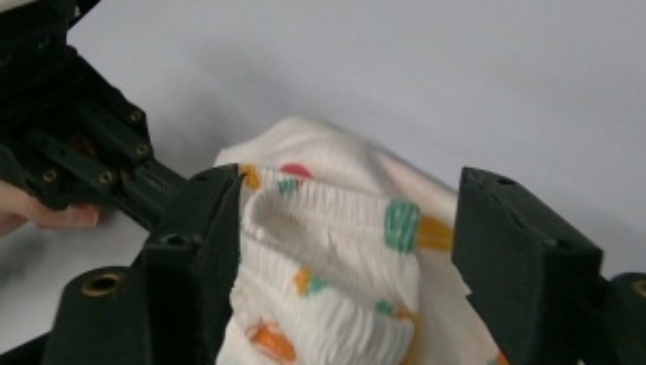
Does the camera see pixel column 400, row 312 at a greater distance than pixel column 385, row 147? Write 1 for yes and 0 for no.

0

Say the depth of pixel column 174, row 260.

2.7 inches

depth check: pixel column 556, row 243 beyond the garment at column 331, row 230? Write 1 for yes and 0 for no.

0

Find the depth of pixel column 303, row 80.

10.7 inches

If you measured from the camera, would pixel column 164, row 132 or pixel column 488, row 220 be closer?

pixel column 488, row 220

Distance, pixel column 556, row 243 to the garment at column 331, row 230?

4.0 inches

